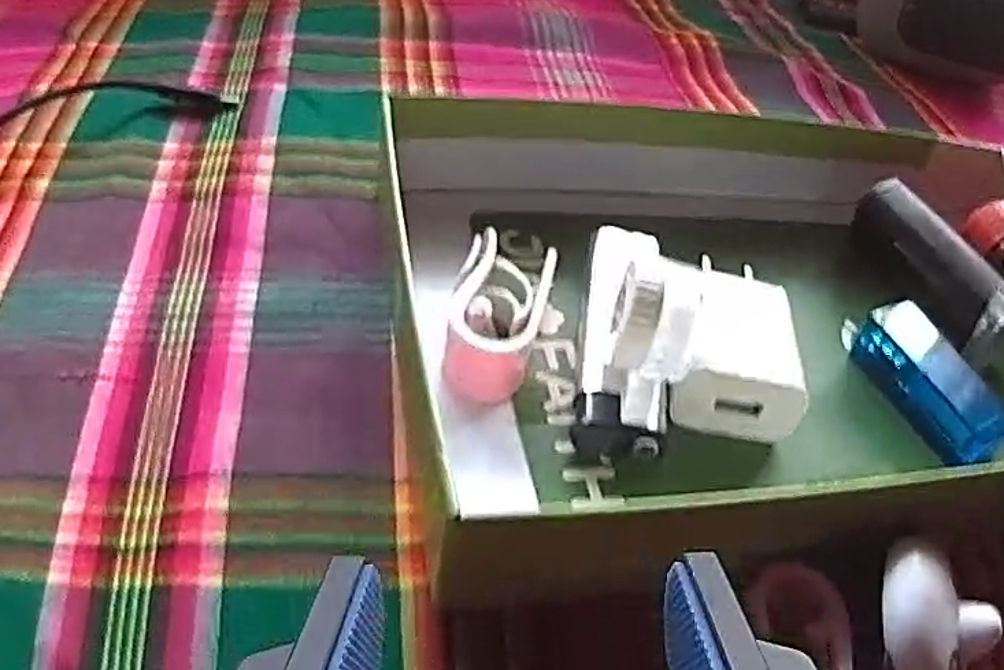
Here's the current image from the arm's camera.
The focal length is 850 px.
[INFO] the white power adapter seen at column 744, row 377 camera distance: 19.5 cm
